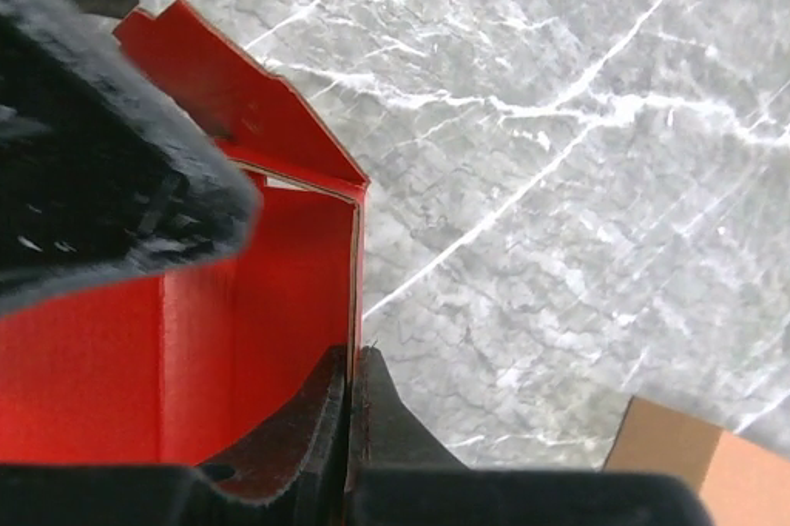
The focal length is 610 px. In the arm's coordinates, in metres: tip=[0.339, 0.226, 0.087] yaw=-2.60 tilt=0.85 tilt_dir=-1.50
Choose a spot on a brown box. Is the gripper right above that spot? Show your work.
Brown box: pixel (786, 522)
Where the gripper would land: (263, 312)
Error right in the image ≈ 0.262 m
Error up in the image ≈ -0.126 m
Image right, in the arm's axes = (cos(yaw), sin(yaw)) = (cos(-2.60), sin(-2.60)) = (-0.857, -0.516)
Image up, in the arm's axes = (-sin(yaw), cos(yaw)) = (0.516, -0.857)
Move = error right * image right + error up * image up = 0.262 * (-0.857, -0.516) + (-0.126) * (0.516, -0.857) = (-0.290, -0.027) m
New position = tip + move = (0.339, 0.226) + (-0.290, -0.027) = (0.049, 0.199) m
Distance to move = sqrt((-0.290)^2 + (-0.027)^2) = 0.291 m
Lined up (within 0.02 m)? 0.291 >= 0.02, so no
